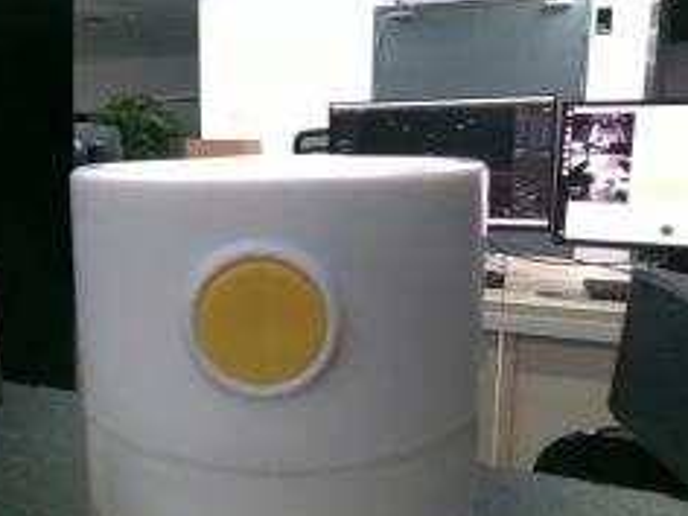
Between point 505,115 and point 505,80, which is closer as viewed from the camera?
point 505,115

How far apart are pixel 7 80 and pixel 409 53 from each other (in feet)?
7.253

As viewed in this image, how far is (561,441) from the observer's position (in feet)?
2.961

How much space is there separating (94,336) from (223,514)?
29mm

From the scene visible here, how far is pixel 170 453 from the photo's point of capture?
0.079 meters

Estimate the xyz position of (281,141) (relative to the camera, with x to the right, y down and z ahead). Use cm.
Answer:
(-35.9, -65.3, 354.0)

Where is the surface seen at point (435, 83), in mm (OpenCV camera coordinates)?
(433, -852, 3175)

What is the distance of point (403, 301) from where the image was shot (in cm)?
8.1

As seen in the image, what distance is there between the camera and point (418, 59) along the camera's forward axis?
125.79 inches

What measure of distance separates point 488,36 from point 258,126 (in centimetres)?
129.0

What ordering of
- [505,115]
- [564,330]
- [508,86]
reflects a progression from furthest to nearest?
1. [508,86]
2. [505,115]
3. [564,330]

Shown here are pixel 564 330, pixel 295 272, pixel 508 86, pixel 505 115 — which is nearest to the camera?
pixel 295 272

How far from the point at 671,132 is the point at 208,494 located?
175.3 centimetres

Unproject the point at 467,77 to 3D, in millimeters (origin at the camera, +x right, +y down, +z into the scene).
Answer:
(574, -861, 3126)

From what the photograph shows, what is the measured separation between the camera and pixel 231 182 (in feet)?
0.242

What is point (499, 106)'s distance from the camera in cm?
176.9

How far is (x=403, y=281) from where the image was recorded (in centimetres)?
8.1

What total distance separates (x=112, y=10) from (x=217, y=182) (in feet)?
14.287

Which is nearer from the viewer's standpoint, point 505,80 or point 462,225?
point 462,225

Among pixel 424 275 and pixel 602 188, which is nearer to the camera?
pixel 424 275

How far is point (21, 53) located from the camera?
54.47 inches

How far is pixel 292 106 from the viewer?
137.50 inches

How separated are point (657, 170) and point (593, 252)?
33.9cm
